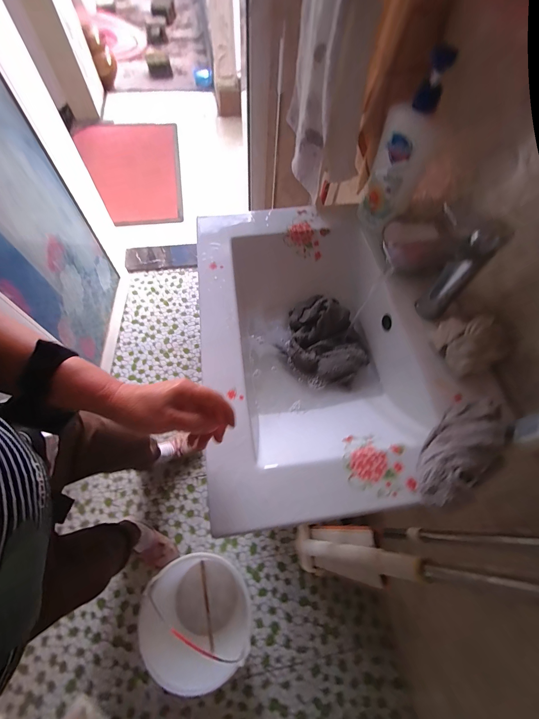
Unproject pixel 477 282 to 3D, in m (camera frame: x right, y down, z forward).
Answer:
(0.333, -0.124, 0.461)

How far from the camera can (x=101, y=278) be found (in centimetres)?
131.1

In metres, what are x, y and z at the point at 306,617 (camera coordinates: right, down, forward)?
(0.127, 0.874, 0.977)

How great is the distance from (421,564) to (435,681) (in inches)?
29.43

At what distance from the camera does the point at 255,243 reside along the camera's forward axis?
23.82 inches

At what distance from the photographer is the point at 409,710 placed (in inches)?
34.05

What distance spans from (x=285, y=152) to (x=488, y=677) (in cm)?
174.2

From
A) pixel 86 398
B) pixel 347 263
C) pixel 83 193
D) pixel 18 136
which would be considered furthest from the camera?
pixel 83 193

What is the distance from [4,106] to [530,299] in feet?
4.207

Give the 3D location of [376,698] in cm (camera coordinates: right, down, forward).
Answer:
(33.6, 106.5, 90.5)

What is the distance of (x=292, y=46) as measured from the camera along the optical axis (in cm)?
86.6

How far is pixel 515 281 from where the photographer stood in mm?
416

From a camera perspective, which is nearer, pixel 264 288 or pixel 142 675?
pixel 264 288

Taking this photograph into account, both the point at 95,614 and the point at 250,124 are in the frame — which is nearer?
the point at 95,614

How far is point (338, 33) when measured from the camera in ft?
1.433

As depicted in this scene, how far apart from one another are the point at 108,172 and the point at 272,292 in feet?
6.638

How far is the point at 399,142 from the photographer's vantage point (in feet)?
1.542

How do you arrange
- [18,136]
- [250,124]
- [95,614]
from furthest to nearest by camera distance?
[250,124] > [95,614] > [18,136]

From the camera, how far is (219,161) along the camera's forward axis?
7.443 feet

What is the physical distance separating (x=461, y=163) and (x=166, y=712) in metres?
1.568

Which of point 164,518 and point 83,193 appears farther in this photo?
point 83,193

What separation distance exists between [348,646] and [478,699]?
1.164 feet

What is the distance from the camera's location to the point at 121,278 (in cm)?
149.3
